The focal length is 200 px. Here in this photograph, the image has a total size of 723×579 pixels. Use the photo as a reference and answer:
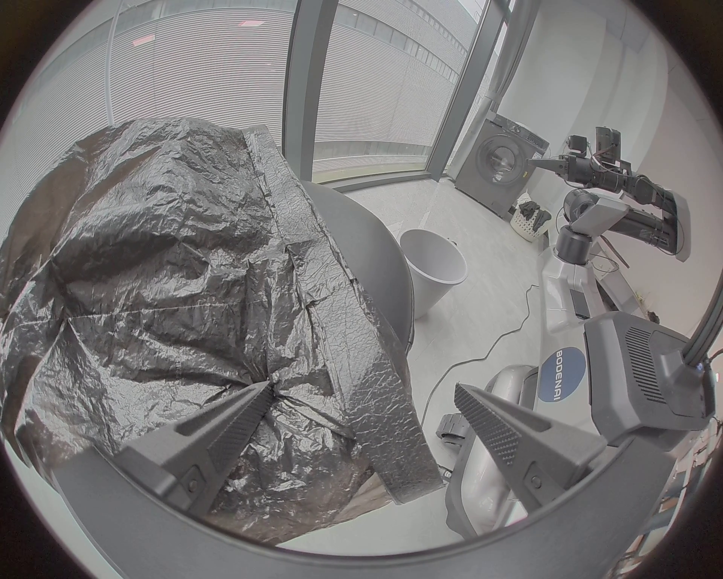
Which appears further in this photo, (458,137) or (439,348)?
(458,137)

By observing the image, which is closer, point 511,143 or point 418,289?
point 418,289

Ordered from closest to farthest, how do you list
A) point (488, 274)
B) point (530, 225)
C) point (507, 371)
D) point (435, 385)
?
point (507, 371)
point (435, 385)
point (488, 274)
point (530, 225)

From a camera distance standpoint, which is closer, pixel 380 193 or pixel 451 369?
pixel 451 369

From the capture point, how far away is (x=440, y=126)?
1.37 m

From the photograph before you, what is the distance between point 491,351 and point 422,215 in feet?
2.87

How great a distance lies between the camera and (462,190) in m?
1.74

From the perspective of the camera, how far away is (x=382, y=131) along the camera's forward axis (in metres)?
1.15

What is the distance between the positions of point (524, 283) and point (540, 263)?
20.21 inches

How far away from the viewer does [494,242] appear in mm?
1221

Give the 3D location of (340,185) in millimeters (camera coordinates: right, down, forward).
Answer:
(-127, -645, 1115)

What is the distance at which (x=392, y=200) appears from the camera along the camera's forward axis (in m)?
1.18

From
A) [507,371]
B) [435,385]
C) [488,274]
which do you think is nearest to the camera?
[507,371]

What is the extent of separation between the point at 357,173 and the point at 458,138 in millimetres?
1074

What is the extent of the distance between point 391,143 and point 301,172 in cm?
92.5

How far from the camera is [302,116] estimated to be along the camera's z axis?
1.935 feet

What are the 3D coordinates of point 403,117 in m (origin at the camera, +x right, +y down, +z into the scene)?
(0.314, -1.280, 1.131)

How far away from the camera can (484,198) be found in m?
1.64

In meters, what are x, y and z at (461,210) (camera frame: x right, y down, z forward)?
(0.809, -0.638, 1.402)

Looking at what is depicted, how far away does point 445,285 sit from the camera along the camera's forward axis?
50.8 cm

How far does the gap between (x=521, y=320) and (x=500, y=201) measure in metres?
1.39

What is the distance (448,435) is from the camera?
396mm

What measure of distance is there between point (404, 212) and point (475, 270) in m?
0.53
